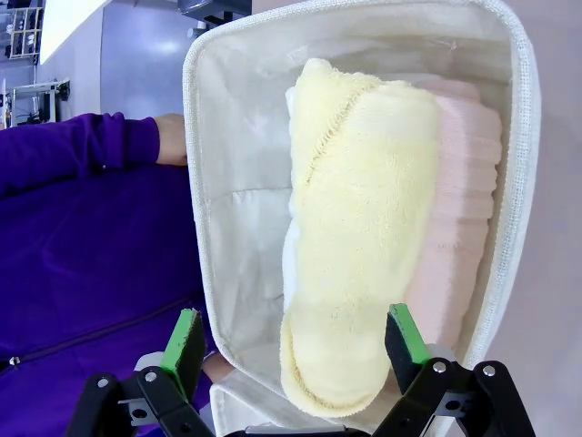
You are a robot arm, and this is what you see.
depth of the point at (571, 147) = 17.4 centimeters
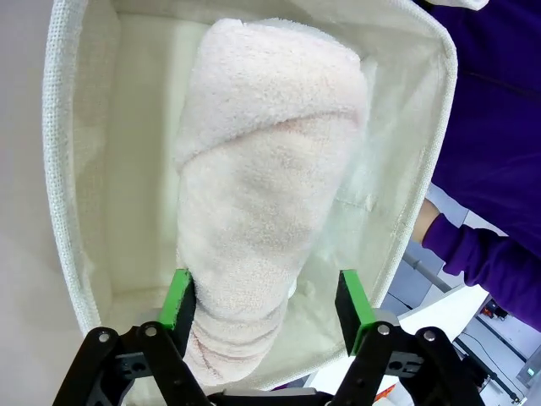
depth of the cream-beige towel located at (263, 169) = 10.8 centimeters
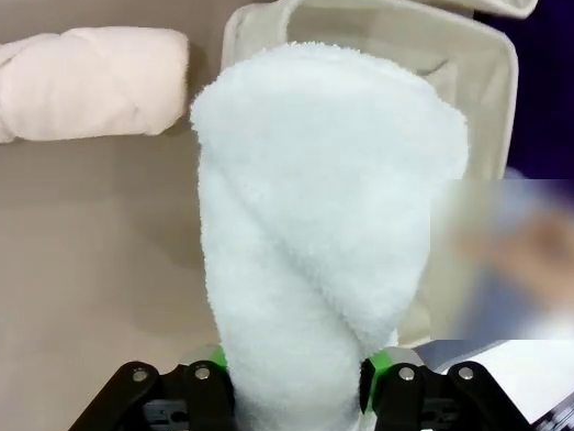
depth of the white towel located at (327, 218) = 9.2 centimeters
